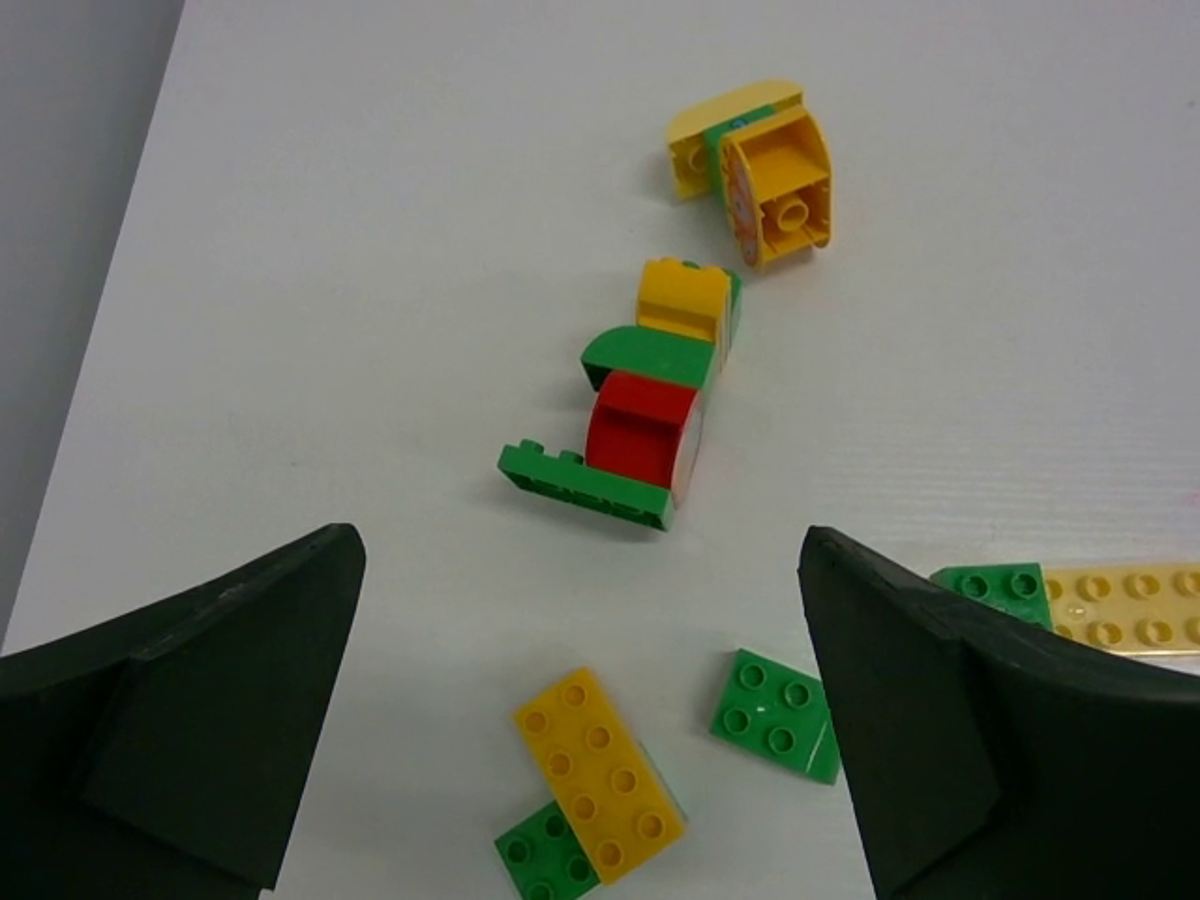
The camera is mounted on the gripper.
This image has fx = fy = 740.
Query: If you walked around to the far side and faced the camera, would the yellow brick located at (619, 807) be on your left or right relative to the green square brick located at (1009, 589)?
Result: right
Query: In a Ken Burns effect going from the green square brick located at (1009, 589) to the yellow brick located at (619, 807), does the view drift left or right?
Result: left
